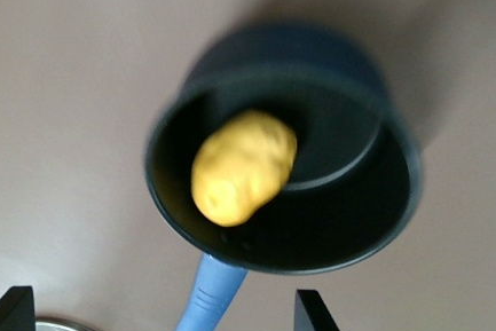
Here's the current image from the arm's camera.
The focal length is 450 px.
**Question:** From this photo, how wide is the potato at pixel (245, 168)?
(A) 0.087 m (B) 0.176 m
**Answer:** (A) 0.087 m

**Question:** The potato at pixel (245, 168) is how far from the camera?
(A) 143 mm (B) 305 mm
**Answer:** (B) 305 mm

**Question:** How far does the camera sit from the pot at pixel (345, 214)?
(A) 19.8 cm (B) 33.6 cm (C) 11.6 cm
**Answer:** (B) 33.6 cm

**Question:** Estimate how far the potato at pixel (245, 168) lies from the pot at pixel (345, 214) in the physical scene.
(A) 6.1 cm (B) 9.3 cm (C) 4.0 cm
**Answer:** (B) 9.3 cm

